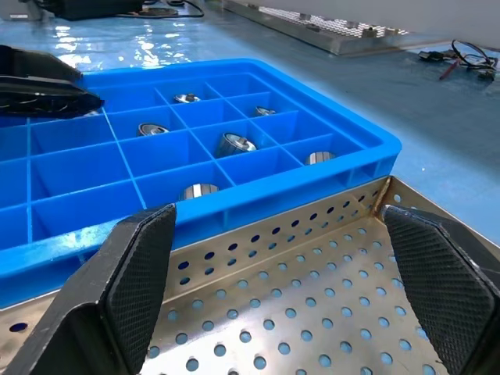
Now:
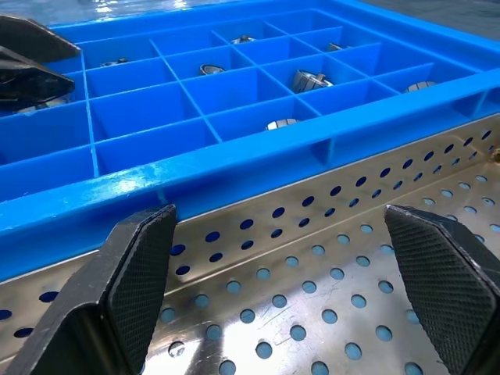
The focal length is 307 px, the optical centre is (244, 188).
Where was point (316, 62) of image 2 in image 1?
[242, 127]
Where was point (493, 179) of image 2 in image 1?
[375, 232]
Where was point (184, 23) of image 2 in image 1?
[130, 82]
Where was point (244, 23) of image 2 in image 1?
[186, 83]
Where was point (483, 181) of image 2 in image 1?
[367, 234]
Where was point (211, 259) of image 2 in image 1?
hidden
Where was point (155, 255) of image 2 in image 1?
on the gripper
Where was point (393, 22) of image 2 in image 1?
[306, 96]
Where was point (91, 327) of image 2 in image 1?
on the gripper
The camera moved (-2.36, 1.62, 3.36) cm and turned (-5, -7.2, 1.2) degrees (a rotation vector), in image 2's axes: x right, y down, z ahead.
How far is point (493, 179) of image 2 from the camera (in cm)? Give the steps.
Match in image 1: (375, 232)
Lens distortion: too large to triangulate
Depth by eye ≈ 17.8 cm
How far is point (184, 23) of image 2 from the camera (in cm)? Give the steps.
Match in image 1: (130, 82)
Lens distortion: small
Without the rotation = (130, 82) rotated by (5, 7.2, -1.2) degrees = (167, 58)
Disparity in y = 58 − 23 = 35 px
Pixels from centre = 58 − 188 = -130 px
Depth = (focal length × move down − pixels from centre × move ahead) / disparity = (307 × 1.62 − (-130) × 3.36) / 35 = (497.34 − (-436.8)) / 35 = 934.14 / 35 = 26.7 cm
